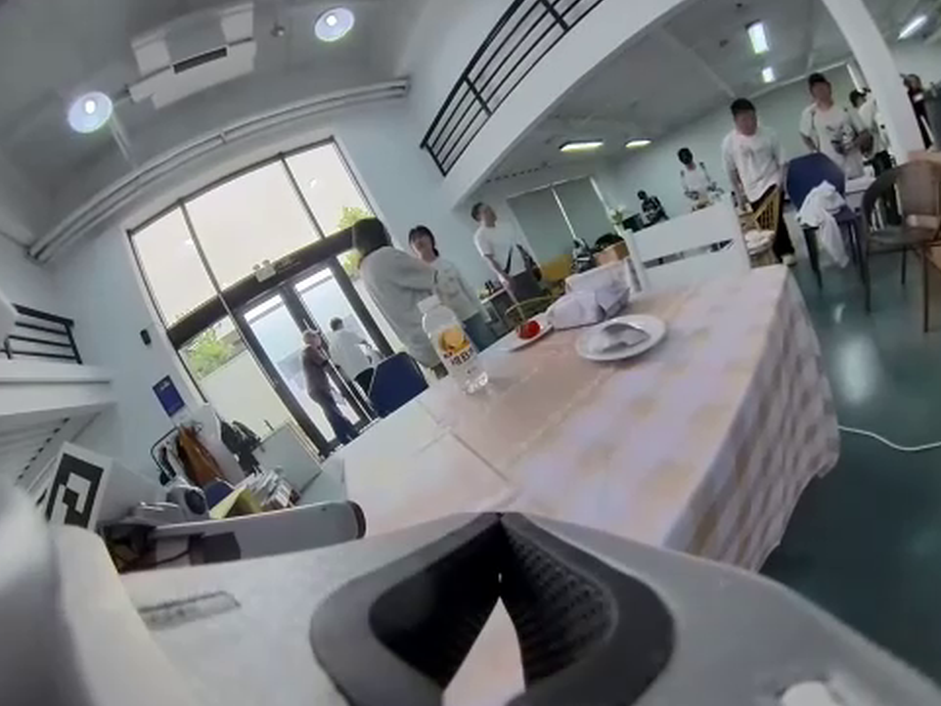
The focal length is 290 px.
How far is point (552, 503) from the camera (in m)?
0.214
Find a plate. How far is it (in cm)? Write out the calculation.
Pixel: (650, 329)
Edges: (577, 349), (666, 327)
Span in pixels = √((666 − 577)² + (349 − 327)²) = 92 px
Actual span ≈ 13.3 cm
Depth = focal length × actual span / span in pixels = 290 × 13.3 / 92 = 41.9 cm
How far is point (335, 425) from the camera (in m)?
3.442
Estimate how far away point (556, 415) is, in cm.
33.2
